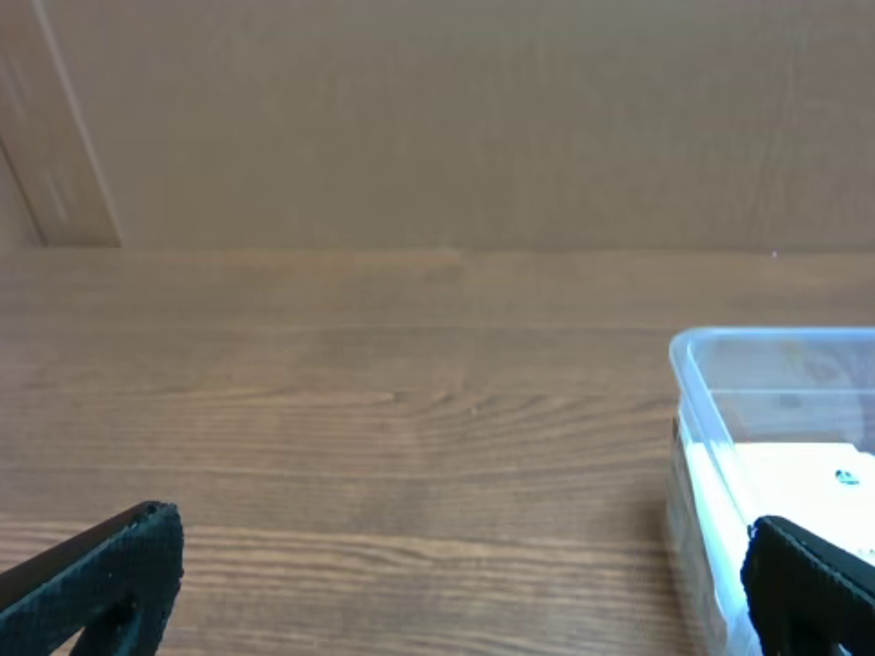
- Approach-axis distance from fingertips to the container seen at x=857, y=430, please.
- 17.6 centimetres
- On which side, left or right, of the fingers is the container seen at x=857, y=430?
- Right
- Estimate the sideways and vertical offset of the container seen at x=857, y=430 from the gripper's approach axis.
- 20.2 centimetres to the right, 10.6 centimetres down
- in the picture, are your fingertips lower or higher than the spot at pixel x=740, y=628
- Higher
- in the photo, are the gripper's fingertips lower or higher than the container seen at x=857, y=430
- Lower
